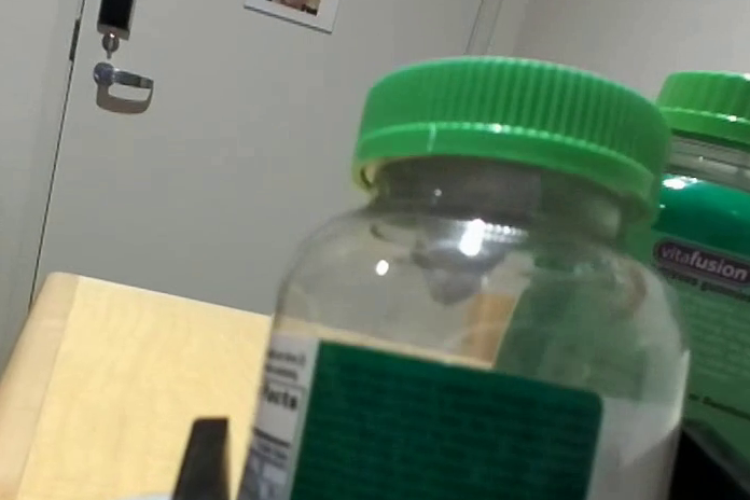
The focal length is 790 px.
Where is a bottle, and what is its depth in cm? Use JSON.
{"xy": [454, 482], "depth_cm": 12.0}
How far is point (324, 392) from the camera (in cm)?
12.8
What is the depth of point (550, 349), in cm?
12.1
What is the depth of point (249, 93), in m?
2.06
